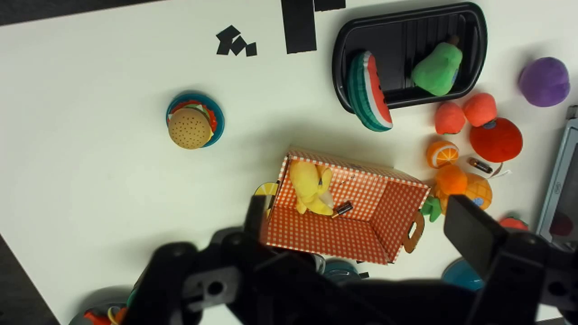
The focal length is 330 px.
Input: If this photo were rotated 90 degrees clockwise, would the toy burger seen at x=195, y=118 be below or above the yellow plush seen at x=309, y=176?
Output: above
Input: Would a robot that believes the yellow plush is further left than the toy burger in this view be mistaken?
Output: yes
